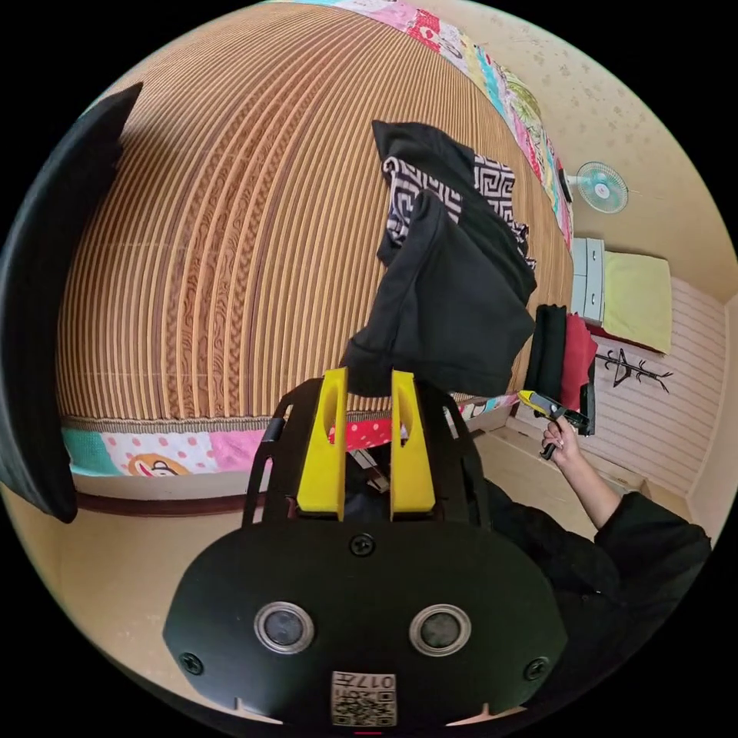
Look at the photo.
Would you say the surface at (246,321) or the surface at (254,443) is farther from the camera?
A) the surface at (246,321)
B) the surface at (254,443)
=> B)
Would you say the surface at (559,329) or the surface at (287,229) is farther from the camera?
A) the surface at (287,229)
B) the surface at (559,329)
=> B)
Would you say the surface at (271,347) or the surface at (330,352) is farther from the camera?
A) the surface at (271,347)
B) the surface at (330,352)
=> B)
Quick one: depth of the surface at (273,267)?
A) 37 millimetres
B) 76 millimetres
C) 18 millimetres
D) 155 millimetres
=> D)
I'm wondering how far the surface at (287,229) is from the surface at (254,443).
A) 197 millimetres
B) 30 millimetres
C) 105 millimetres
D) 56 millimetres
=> A)
